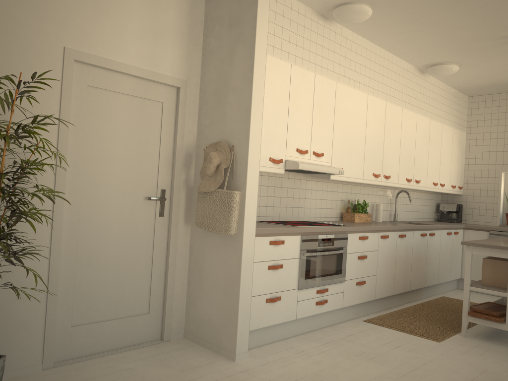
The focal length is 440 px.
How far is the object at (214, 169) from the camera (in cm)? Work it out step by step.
Endpoints: (221, 141), (209, 191)
Physical span: about 38.7 cm
Apparent span = sqrt((221 - 209)^2 + (191 - 141)^2) = 51 px
Distance from the camera = focal length * physical span / apparent span = 440 * 38.7 / 51 = 333.9 cm
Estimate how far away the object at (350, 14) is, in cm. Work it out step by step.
Endpoints: (332, 12), (372, 12)
Physical span: about 36.1 cm
Apparent span = 372 - 332 = 40 px
Distance from the camera = focal length * physical span / apparent span = 440 * 36.1 / 40 = 397.1 cm
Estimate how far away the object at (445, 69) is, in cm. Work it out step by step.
Endpoints: (427, 70), (459, 68)
Physical span: about 39.1 cm
Apparent span = sqrt((459 - 427)^2 + (70 - 68)^2) = 32 px
Distance from the camera = focal length * physical span / apparent span = 440 * 39.1 / 32 = 537.6 cm
